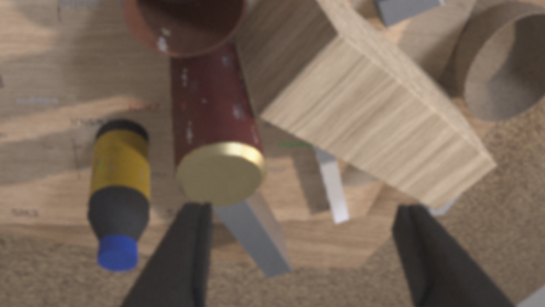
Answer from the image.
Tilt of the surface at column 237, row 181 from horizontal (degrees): 0°
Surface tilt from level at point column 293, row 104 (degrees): 0°
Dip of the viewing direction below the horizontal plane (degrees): 43°
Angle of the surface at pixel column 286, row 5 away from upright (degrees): 0°
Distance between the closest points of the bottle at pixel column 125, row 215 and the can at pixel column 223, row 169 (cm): 6.2 cm
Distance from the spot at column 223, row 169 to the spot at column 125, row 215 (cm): 10.9 cm
